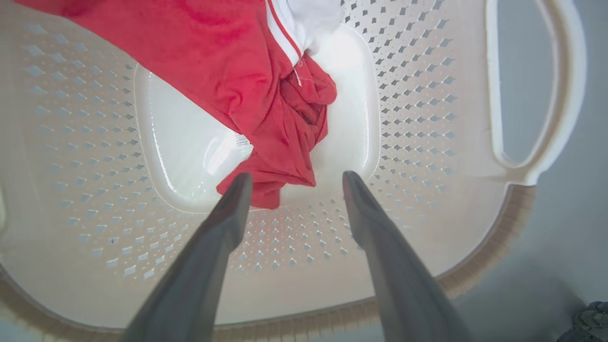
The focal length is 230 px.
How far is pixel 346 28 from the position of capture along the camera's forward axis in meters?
0.226

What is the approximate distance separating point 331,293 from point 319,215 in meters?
0.103

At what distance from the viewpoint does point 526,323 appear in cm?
32.1

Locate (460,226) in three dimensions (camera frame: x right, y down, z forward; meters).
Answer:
(0.097, 0.038, 0.141)

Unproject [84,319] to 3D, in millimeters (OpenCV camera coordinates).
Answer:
(-113, 81, 114)

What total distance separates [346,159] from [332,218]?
0.075 metres

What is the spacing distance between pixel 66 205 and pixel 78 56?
108 mm

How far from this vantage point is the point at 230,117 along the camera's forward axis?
19.6 cm

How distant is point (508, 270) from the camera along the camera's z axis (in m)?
0.306

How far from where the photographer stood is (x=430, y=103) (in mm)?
180

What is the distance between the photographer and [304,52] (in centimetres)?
23.1

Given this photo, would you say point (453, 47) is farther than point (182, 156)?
No

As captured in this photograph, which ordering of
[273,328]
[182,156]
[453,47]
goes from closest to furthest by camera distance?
[273,328] → [453,47] → [182,156]

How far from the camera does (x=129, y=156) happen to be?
0.217 metres

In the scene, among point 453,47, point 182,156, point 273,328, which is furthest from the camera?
point 182,156

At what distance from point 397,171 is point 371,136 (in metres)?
0.055

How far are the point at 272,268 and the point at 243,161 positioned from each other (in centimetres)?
11.1

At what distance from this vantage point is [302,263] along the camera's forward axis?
0.167 meters

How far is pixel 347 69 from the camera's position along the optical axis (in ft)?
0.829

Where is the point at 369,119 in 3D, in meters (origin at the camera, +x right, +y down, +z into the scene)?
(0.075, -0.050, 0.261)

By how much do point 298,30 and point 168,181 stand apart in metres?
0.205

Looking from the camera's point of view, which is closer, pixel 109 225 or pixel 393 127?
pixel 109 225

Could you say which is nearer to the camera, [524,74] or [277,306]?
[277,306]
